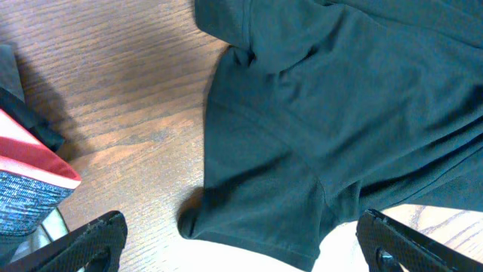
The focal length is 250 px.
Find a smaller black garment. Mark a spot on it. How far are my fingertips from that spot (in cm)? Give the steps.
Where the fingertips would meet: pixel (240, 223), depth ≈ 9.5 cm
Smaller black garment: pixel (24, 115), depth ≈ 18.4 cm
Ahead = object depth - fingertip depth = 18.4 - 9.5 = 8.9 cm
Right of the fingertips ≈ -16.5 cm
Down from the fingertips ≈ -4.9 cm
Distance = √(ahead² + right² + down²) = √(8.9² + (-16.5)² + (-4.9)²) = 19.4 cm
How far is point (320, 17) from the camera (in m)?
0.294
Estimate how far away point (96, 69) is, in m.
0.246
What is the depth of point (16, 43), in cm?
23.6
